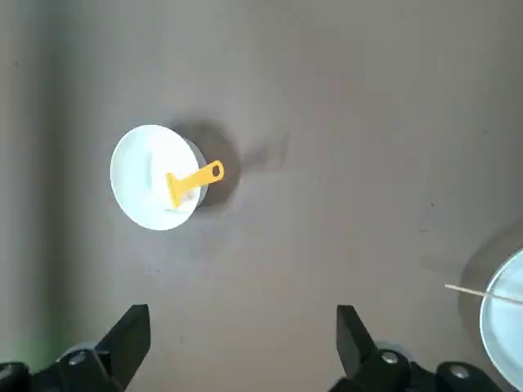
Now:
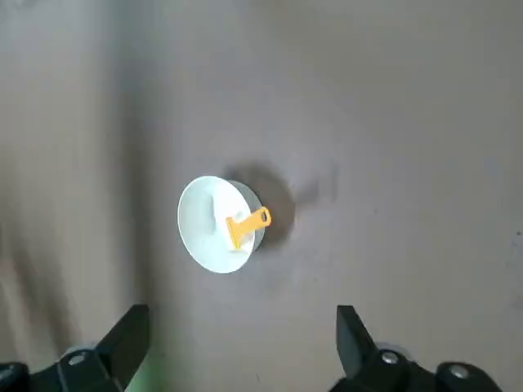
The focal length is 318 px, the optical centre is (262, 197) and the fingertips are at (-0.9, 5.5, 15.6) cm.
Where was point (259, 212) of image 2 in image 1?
[211, 166]
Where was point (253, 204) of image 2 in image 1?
[199, 160]
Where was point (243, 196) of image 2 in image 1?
[191, 149]
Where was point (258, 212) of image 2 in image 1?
[209, 166]
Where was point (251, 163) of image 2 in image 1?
[200, 119]
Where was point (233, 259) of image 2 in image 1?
[169, 217]
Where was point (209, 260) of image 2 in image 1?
[142, 217]
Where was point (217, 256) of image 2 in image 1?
[152, 212]
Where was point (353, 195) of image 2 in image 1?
[300, 162]
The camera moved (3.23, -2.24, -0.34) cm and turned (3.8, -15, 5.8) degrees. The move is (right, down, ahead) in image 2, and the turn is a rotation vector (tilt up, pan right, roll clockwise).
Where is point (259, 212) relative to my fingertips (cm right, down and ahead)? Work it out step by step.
Match in image 1: (211, 166)
Lens distortion: small
Without the rotation = (211, 166) rotated by (-3.8, 15, -5.8) degrees = (293, 188)
Parallax in x = 293 - 259 = 34 px
Pixels from centre = 293 - 262 = 31 px
Depth = (focal length * move right - pixels from centre * move ahead) / parallax = (318 * 3.23 - 31 * (-0.34)) / 34 = (1027.14 - (-10.54)) / 34 = 1037.68 / 34 = 30.5 cm
Right of the camera = (x - centre x) * depth / focal length = (259 - 262) * 30.5 / 318 = -0.3 cm
Down from the camera = (y - centre y) * depth / focal length = (212 - 197) * 30.5 / 318 = 1.4 cm
From the fingertips = (right, down, depth) - fingertips = (-0.3, 1.4, 30.5) - (-0.9, 5.5, 15.6) = (0.6, -4.1, 14.9) cm
Between the fingers? no
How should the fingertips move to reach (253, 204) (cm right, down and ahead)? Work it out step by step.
Match in image 1: (199, 160)
Lens distortion: small
Without the rotation = (199, 160) rotated by (-3.8, 15, -5.8) degrees = (281, 184)
Parallax in x = 281 - 253 = 28 px
Pixels from centre = 281 - 262 = 19 px
Depth = (focal length * move right - pixels from centre * move ahead) / parallax = (318 * 3.23 - 19 * (-0.34)) / 28 = (1027.14 - (-6.46)) / 28 = 1033.6 / 28 = 36.9 cm
Right of the camera = (x - centre x) * depth / focal length = (253 - 262) * 36.9 / 318 = -1.0 cm
Down from the camera = (y - centre y) * depth / focal length = (204 - 197) * 36.9 / 318 = 0.8 cm
From the fingertips = (right, down, depth) - fingertips = (-1.0, 0.8, 36.9) - (-0.9, 5.5, 15.6) = (-0.1, -4.7, 21.3) cm
Between the fingers? no
